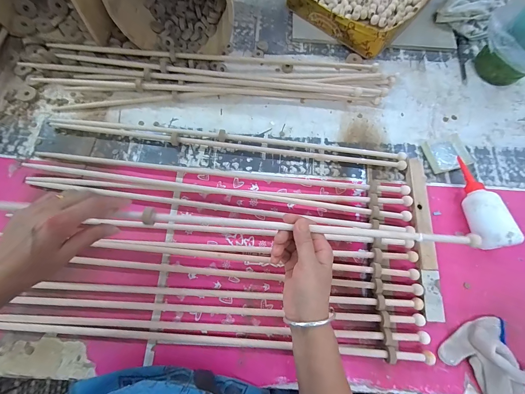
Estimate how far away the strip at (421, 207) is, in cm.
46.6
